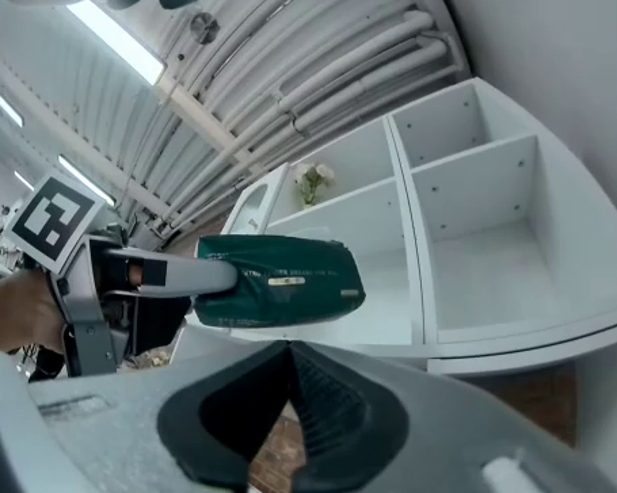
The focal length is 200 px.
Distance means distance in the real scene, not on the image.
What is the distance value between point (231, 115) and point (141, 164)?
186.3 centimetres

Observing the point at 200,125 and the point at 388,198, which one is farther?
the point at 200,125

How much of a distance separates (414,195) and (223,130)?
2006 mm

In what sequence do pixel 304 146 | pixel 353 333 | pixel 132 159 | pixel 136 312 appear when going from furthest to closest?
1. pixel 132 159
2. pixel 304 146
3. pixel 353 333
4. pixel 136 312

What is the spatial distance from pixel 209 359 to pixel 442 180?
0.465 meters

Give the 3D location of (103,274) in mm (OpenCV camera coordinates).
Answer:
(-144, 22, 106)

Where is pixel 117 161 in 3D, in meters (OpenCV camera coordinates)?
(-3.057, -1.344, 2.341)

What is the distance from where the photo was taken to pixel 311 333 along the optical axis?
1.997 feet

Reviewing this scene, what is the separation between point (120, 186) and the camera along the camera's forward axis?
8.266ft

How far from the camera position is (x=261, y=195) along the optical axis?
794 millimetres

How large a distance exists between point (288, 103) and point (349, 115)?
399mm

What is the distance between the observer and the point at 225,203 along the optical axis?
2.172 metres

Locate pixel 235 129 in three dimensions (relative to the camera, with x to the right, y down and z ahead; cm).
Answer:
(-71.9, -117.3, 178.2)

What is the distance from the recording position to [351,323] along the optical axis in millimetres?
551

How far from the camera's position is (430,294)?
9.70 inches

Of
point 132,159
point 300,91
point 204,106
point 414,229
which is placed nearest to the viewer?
point 414,229

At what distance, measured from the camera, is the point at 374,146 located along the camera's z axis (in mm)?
656

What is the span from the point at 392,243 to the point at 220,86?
191.6cm

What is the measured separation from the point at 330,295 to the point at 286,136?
4.668 feet

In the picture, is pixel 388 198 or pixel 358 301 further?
pixel 388 198

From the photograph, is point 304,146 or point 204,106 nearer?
point 304,146

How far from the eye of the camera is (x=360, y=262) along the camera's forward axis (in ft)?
2.118

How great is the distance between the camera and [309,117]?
1197 mm
